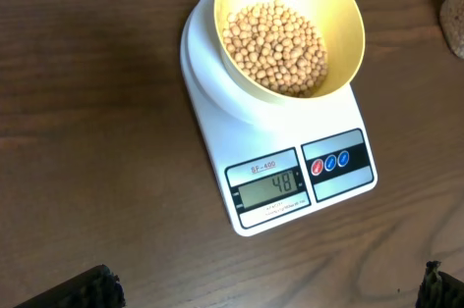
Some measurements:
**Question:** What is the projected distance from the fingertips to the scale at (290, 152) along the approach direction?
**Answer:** Approximately 7.7 inches.

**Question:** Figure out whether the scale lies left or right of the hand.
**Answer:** Right.

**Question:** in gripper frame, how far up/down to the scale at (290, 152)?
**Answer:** 1.4 inches down.

